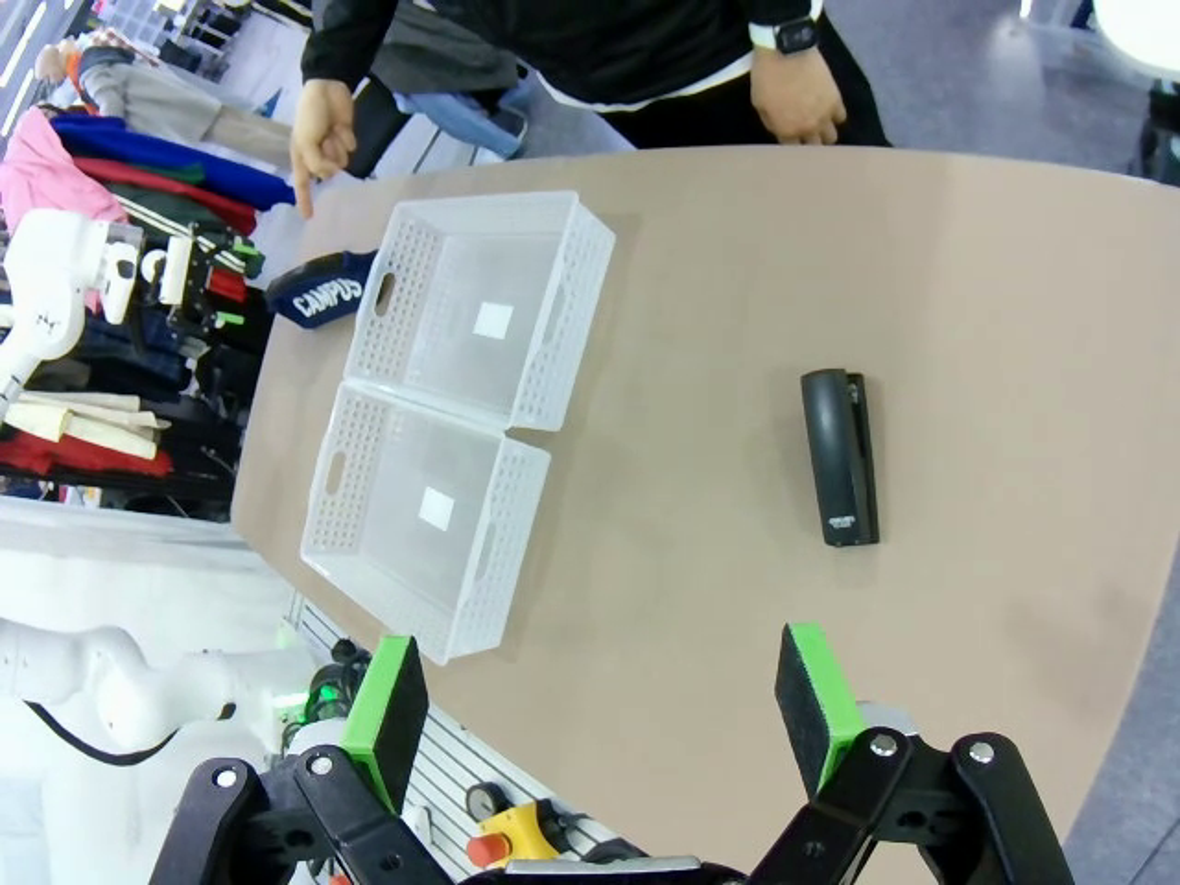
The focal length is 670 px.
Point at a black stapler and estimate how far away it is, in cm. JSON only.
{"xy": [834, 391], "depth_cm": 40.7}
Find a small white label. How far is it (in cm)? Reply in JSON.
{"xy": [493, 318], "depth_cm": 69.0}
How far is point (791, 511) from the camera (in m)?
0.466
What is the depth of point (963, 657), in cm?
37.5
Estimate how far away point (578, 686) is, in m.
0.557
